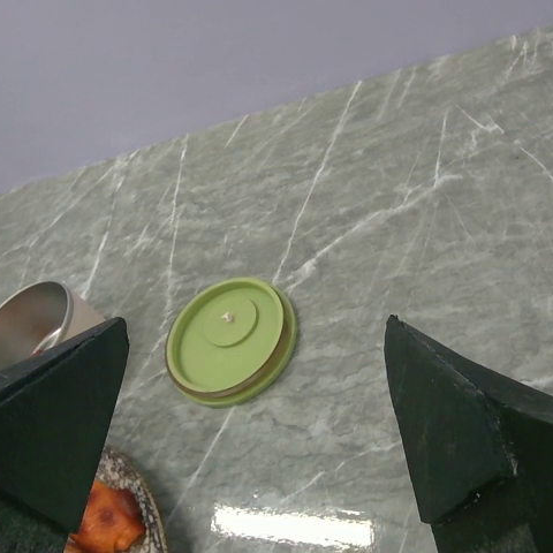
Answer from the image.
Relative to my fingertips, how far to the side is the speckled plate at (115, 471)? Give it in centimeters. No need to be exact. Just the number. Use signs: + is right. Answer: -11
Tell me the sideways distance I'd have to cover to line up with the orange food chunk at (113, 527). Give it in centimeters. No need to be exact. Just the number. Count right as positive. Answer: -9
What's the approach-axis offset to the green lid at (230, 342) from the fingertips? Give it in centimeters. No need to be exact. Just the number. Answer: 11
In which lateral direction, left or right, does the green lid at (230, 342) sit relative to the gripper? Answer: left
